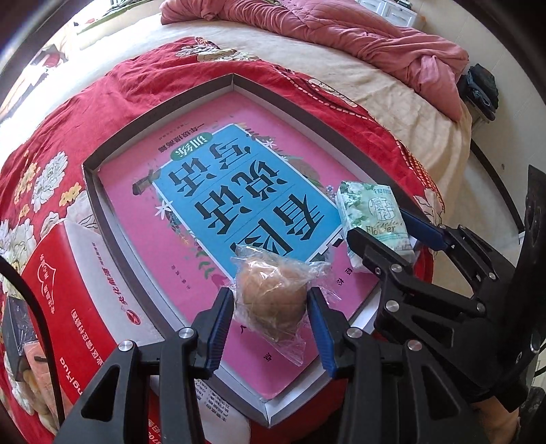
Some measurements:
Measured point to point, the spot at pixel (392, 215) and the shallow grey-rimmed tray near (160, 113) are 27.2 centimeters apart.
The z-distance from the camera to the shallow grey-rimmed tray near (160, 113) is 19.4 centimeters.
From the camera's viewpoint, the farther of the spot at pixel (209, 338) and the spot at pixel (325, 196) is the spot at pixel (325, 196).
The direct distance between the spot at pixel (209, 338) and the spot at pixel (325, 196) works out to 16.4 centimeters.
For the spot at pixel (298, 113) versus the spot at pixel (359, 196), closer to the camera is the spot at pixel (359, 196).
A string stretched from the spot at pixel (298, 113) to the spot at pixel (359, 196) would measure 12.2 centimeters.
The photo places the spot at pixel (109, 143) at a depth of 16.7 centimeters.
The spot at pixel (392, 215) is at a depth of 15.1 centimeters.
